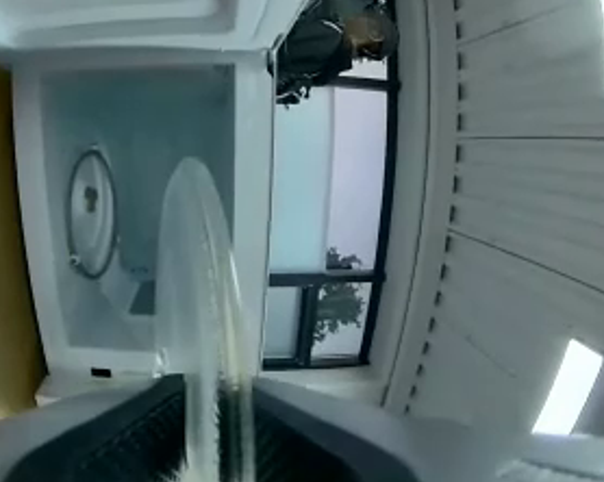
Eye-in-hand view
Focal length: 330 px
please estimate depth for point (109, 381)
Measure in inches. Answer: 11 in
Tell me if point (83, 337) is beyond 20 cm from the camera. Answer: Yes
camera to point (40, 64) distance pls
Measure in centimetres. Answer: 20 cm
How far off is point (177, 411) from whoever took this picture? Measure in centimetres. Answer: 9 cm
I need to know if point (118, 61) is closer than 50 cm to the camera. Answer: Yes
